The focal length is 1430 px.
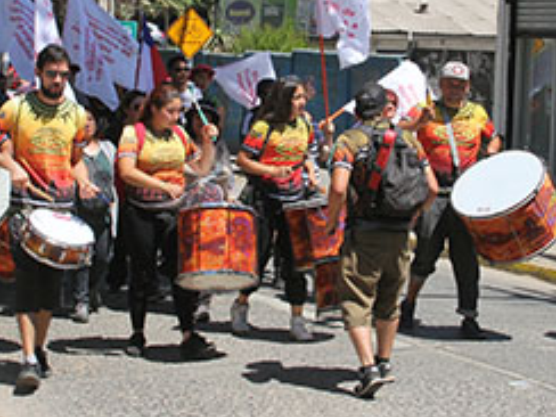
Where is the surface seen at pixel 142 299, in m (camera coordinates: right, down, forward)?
(-0.88, 0.59, 9.32)

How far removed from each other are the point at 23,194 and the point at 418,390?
2.60m

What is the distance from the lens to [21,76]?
13.3 metres

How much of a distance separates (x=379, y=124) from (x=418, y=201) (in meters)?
0.59

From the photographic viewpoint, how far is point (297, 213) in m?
9.69

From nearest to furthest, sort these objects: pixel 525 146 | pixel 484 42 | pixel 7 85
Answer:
pixel 7 85 → pixel 525 146 → pixel 484 42

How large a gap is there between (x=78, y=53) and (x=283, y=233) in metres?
3.45

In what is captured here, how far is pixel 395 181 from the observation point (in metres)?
8.02

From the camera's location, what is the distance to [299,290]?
32.4 feet

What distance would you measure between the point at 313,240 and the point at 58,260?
2.20 m

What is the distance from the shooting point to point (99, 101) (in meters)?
12.4

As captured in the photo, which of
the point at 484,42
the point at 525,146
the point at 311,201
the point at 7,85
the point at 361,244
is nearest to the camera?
the point at 361,244

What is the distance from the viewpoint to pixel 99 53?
1226cm

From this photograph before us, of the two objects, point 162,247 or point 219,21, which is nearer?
point 162,247

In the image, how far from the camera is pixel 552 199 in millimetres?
9477

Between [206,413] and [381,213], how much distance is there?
1.50 m

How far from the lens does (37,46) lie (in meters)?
12.9

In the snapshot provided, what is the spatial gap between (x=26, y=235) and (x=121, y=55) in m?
4.54

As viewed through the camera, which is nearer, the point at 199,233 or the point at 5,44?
the point at 199,233

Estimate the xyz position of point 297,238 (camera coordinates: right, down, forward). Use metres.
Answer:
(0.13, 0.20, 9.74)

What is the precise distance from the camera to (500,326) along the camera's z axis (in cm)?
1091

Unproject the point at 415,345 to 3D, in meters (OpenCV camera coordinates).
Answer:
(0.95, 0.94, 9.89)
